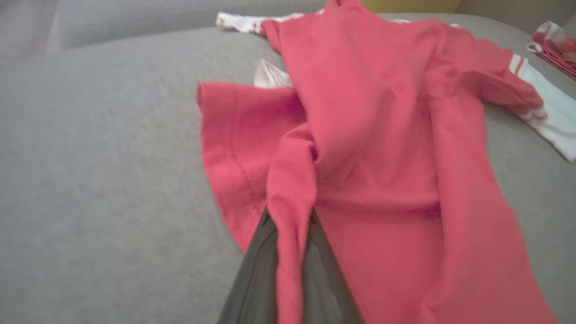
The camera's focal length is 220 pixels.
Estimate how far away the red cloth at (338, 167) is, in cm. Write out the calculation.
Physical size ~ 15.9 cm
Edge pixels: (207, 175), (487, 159)
Size in the image = sqrt((487 - 207)**2 + (175 - 159)**2) = 280 px
Distance = focal length * physical size / size in the image = 220 * 15.9 / 280 = 12.5 cm
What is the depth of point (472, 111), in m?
0.161
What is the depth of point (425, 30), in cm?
21.0
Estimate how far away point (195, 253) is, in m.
0.095
